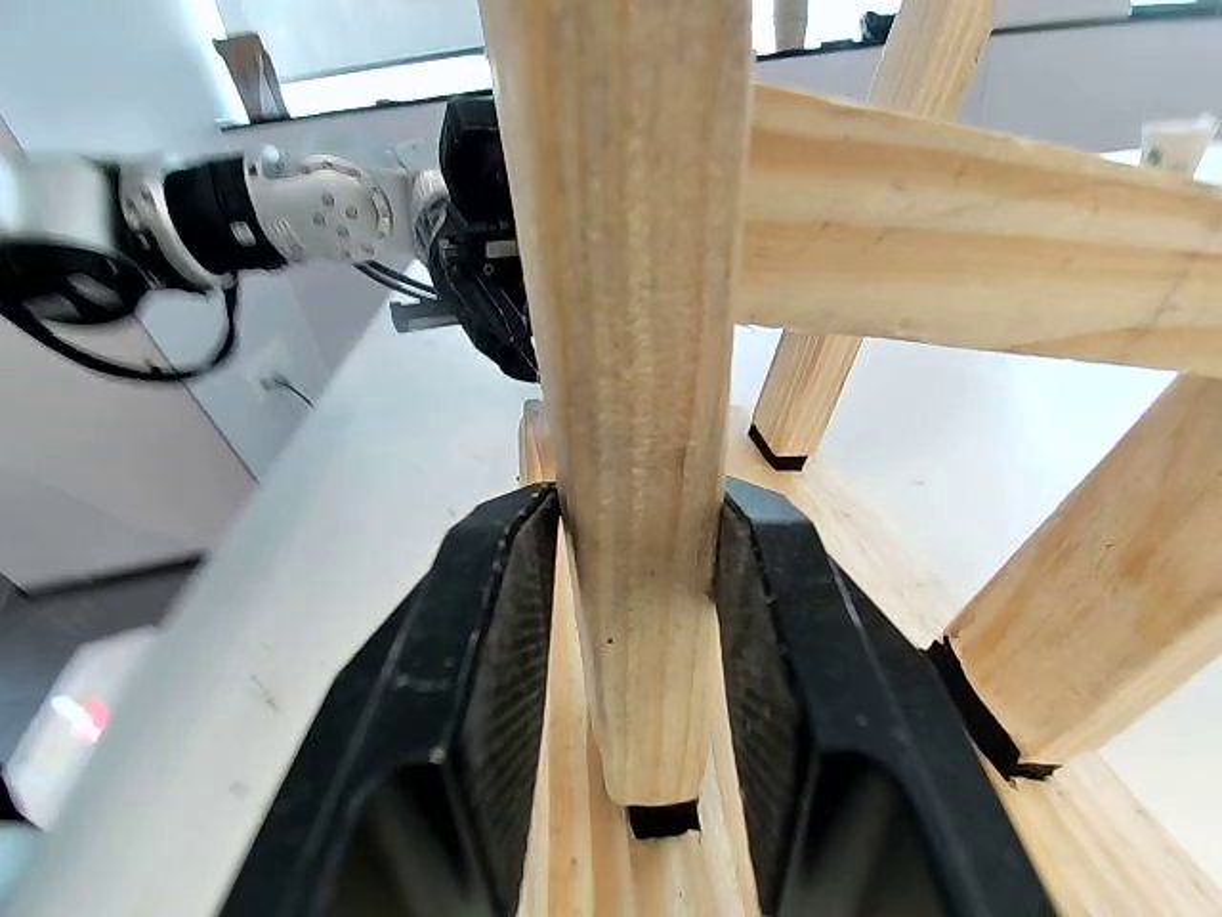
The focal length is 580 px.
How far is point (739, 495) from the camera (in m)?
0.090
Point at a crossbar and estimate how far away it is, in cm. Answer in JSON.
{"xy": [955, 232], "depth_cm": 9.0}
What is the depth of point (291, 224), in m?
0.311
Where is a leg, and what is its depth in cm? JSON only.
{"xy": [621, 287], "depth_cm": 7.1}
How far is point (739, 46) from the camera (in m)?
0.061
